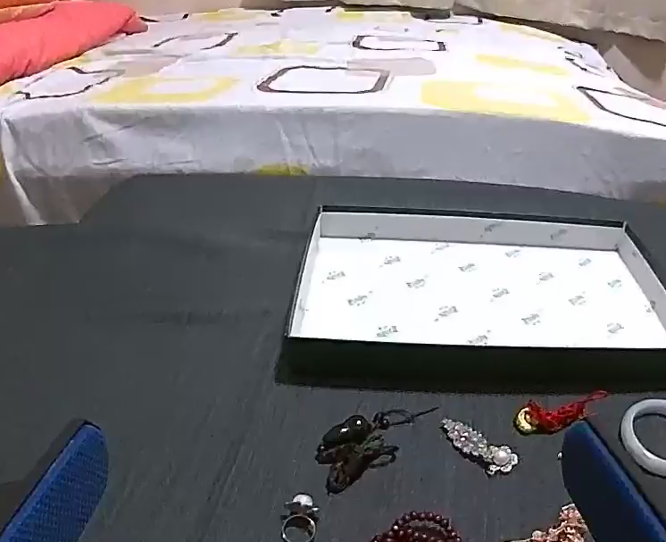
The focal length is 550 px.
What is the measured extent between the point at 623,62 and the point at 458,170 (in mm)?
1650

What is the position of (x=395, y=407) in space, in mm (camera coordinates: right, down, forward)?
(42, 92, 362)

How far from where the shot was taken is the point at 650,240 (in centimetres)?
58.0

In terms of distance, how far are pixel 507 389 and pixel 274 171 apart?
498mm

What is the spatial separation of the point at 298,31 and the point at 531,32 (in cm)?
83.6

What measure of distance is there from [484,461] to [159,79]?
0.889 m

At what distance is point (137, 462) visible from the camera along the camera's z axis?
0.317 m

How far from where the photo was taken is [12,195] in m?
0.834

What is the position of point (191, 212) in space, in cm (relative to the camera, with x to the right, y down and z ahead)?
(-16.7, -6.9, 63.6)

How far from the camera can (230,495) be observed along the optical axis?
0.983 ft

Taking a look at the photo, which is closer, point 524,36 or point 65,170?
point 65,170

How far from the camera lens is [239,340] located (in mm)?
420

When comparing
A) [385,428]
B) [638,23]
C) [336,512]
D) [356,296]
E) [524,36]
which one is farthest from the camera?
[638,23]

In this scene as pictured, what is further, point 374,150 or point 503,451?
point 374,150

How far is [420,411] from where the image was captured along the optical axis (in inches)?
14.13

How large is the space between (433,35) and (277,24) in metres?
0.480

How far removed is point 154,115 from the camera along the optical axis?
779mm

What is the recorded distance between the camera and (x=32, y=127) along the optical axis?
806 millimetres

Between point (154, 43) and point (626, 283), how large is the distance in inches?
54.00

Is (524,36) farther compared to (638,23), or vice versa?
(638,23)

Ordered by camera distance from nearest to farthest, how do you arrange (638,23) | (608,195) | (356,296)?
1. (356,296)
2. (608,195)
3. (638,23)

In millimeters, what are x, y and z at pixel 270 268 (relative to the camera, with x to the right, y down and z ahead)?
(-57, -3, 505)

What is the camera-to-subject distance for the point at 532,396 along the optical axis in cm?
36.6
